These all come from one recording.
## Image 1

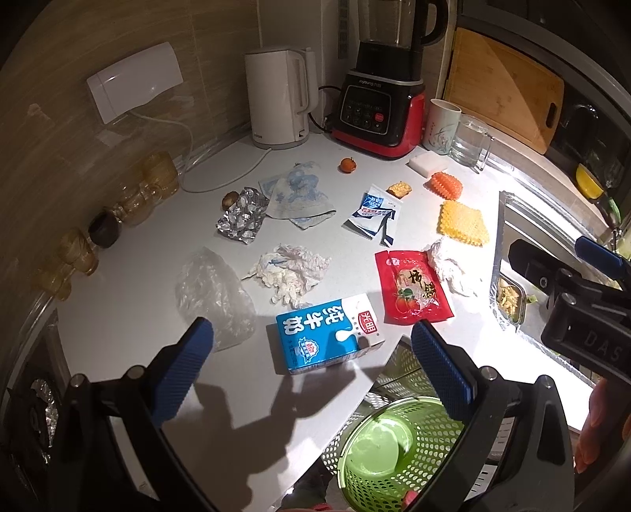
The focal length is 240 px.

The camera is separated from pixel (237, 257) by 363 mm.
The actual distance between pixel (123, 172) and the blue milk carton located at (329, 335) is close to 524 mm.
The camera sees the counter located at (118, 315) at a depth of 299 mm.
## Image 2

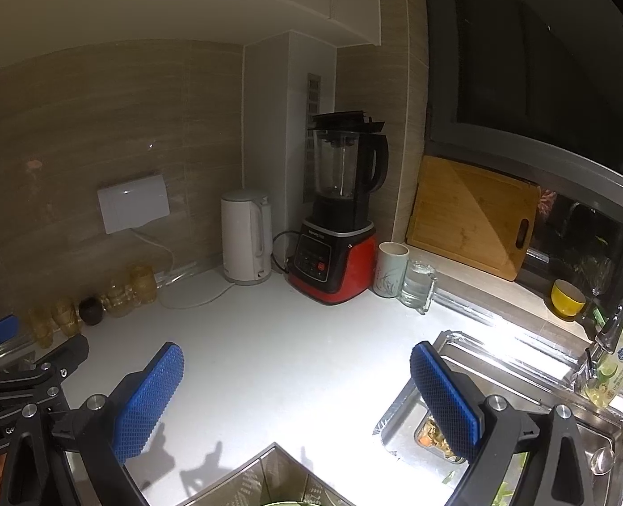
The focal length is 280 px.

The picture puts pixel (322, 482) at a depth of 307 mm.
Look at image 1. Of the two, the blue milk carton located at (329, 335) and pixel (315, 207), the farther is pixel (315, 207).
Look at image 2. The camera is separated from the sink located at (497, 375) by 544 mm.
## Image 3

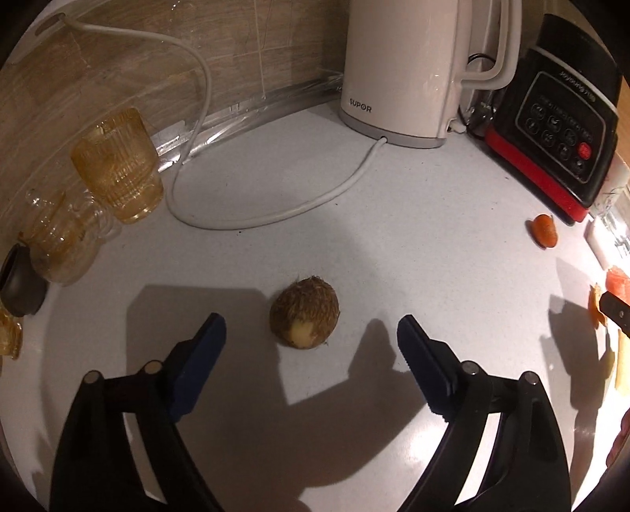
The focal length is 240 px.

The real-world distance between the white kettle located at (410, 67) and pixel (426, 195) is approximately 132 mm.
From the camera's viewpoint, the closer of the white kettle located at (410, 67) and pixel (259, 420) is pixel (259, 420).
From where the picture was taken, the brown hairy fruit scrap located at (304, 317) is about 107 mm away.
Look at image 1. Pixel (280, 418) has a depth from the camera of 228 mm.
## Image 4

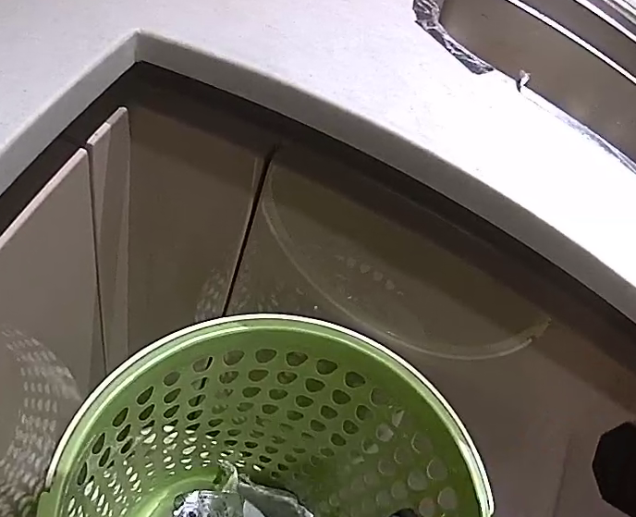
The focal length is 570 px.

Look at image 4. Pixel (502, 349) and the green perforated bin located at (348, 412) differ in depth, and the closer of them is pixel (502, 349).
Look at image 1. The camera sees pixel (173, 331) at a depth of 289 mm.
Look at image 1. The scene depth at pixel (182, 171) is 515 mm.
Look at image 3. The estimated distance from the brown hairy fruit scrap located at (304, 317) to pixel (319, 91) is 341 mm.
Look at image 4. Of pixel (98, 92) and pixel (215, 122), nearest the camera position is pixel (98, 92).
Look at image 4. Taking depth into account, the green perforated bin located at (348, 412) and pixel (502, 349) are 131 mm apart.
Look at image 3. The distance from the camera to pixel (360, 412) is 103 mm.
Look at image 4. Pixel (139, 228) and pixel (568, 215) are 267 mm apart.
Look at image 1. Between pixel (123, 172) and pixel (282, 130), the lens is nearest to pixel (123, 172).
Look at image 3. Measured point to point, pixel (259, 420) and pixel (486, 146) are 413 mm apart.
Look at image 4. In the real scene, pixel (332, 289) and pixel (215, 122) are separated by 124 mm, point to point.
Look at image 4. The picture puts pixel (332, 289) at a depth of 348 mm.
